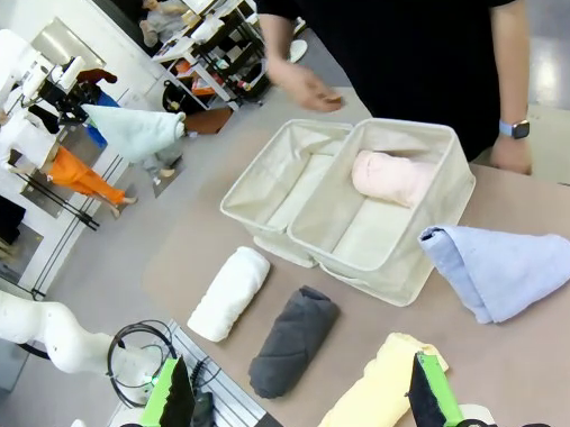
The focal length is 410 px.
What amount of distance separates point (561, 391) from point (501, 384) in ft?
0.31

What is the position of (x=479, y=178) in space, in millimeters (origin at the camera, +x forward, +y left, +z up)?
(704, -360, 71)

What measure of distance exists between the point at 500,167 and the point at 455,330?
32.1cm

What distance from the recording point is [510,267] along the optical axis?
0.47 m

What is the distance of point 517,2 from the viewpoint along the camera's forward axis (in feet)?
1.72

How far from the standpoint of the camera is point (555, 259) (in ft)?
1.49

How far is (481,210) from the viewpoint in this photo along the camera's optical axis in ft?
2.21

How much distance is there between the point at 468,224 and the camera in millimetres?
671

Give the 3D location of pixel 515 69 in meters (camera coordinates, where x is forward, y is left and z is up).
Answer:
(0.591, -0.385, 0.253)

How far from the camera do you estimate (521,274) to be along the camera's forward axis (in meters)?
0.47

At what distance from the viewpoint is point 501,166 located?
2.275 ft

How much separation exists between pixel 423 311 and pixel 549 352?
23.6cm

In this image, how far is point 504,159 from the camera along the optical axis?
682mm

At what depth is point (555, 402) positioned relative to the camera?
0.42m

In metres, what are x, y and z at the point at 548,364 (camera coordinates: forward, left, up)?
(0.461, -0.367, -0.204)
